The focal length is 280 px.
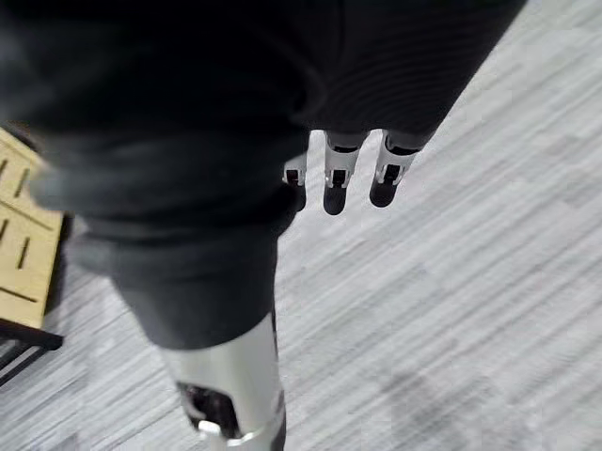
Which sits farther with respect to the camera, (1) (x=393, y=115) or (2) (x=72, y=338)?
(2) (x=72, y=338)

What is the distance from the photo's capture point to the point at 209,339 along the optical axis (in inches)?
2.81

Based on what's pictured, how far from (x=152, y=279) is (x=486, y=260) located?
0.62 metres

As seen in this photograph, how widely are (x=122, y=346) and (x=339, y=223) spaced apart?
0.71 meters

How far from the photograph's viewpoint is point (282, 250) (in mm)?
727

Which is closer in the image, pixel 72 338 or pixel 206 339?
pixel 206 339

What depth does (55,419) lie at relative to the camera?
31.57 inches

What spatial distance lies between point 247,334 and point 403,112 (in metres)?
0.08

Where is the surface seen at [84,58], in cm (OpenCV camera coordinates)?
(-3.0, -2.6, 4.1)

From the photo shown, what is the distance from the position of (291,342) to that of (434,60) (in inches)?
23.26

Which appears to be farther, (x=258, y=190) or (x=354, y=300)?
(x=354, y=300)

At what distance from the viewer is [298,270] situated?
680mm

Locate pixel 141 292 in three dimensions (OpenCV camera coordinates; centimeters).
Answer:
(-3.4, 1.3, 6.4)

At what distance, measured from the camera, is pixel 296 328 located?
60.8cm

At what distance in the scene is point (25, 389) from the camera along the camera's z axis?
0.92 meters

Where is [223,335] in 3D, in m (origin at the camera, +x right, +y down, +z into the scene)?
(-0.018, 0.025, 0.072)

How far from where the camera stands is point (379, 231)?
65.0 centimetres

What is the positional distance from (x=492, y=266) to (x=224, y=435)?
58.4cm

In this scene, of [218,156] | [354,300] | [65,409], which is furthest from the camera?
[65,409]

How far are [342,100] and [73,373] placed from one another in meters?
1.13

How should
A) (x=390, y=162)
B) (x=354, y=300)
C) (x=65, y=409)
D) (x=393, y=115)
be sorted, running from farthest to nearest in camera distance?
(x=65, y=409)
(x=354, y=300)
(x=390, y=162)
(x=393, y=115)

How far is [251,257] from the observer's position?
0.218ft

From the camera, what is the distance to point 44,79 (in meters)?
0.04
